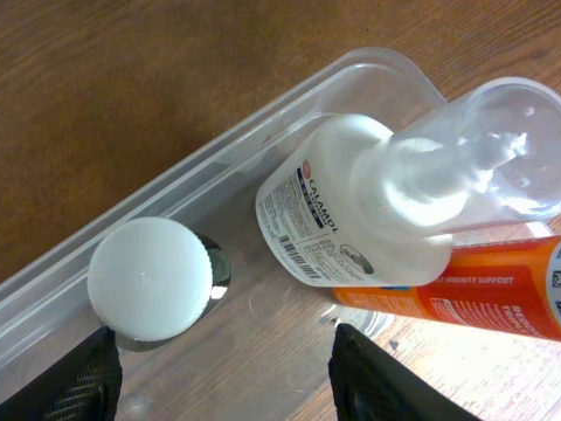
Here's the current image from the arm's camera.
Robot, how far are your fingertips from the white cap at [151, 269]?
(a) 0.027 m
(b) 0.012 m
a
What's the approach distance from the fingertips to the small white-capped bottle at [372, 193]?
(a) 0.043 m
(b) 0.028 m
b
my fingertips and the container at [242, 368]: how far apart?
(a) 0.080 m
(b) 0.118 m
b
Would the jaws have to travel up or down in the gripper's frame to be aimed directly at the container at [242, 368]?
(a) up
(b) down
b
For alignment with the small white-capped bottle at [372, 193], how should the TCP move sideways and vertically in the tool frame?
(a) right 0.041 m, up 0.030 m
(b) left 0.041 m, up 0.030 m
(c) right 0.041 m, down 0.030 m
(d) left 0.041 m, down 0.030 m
a
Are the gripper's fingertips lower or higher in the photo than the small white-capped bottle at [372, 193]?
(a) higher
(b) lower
b
